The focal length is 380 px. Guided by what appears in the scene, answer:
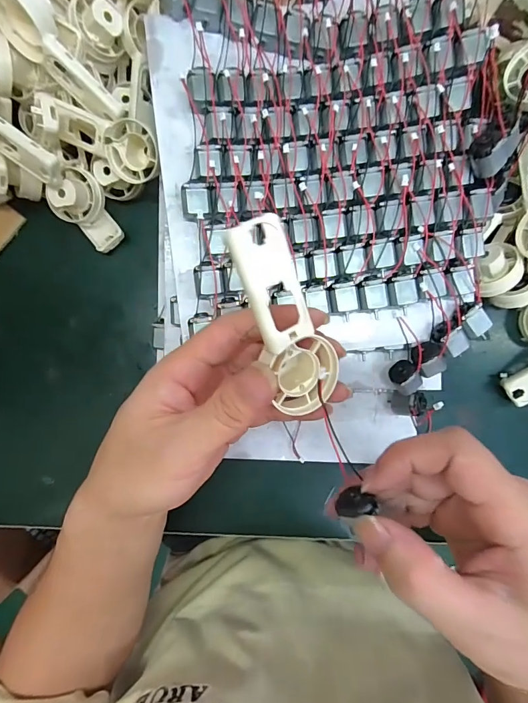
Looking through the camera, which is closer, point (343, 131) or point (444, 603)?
point (444, 603)

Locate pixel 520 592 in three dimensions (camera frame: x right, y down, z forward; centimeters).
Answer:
(9.7, 9.1, 14.5)

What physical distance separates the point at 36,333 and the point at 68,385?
0.050 m

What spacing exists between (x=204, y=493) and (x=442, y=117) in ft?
1.101

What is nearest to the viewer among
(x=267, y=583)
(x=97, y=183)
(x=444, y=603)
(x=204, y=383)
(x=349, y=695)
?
(x=444, y=603)

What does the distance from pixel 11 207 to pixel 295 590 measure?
0.392m

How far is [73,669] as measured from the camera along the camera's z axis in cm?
25.2

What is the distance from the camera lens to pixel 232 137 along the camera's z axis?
250 mm

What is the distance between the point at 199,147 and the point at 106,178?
0.285ft

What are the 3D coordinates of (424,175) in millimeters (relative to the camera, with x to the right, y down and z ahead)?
(107, -117, 258)

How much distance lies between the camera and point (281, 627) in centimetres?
28.2

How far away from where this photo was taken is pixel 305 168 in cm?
26.2

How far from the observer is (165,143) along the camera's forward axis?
10.28 inches

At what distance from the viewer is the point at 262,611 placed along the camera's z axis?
30.1cm

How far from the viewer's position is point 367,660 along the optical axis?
25.7cm

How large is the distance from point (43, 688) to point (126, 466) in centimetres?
19.5

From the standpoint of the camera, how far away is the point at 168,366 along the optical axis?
0.184 m

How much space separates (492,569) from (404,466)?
51 millimetres

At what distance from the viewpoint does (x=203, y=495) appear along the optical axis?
334 mm

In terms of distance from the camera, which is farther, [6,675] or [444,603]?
[6,675]

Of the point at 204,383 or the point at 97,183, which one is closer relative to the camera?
the point at 204,383

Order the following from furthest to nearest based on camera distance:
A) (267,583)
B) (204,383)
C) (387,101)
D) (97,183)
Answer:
1. (267,583)
2. (97,183)
3. (387,101)
4. (204,383)

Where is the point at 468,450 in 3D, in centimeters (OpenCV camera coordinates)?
(8.3, 4.1, 15.6)
